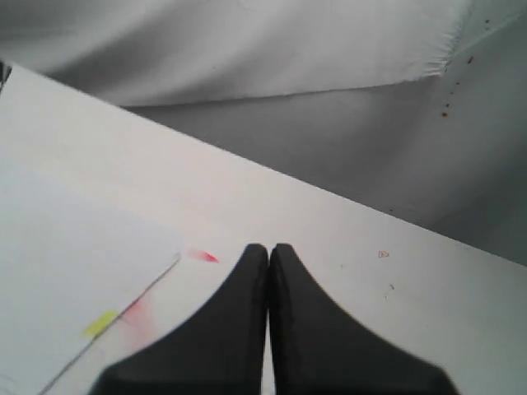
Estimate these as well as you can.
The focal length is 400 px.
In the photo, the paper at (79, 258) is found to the left of the gripper.
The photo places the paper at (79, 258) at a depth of 394 mm.
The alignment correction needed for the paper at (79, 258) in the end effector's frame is 176 mm left and 135 mm down.
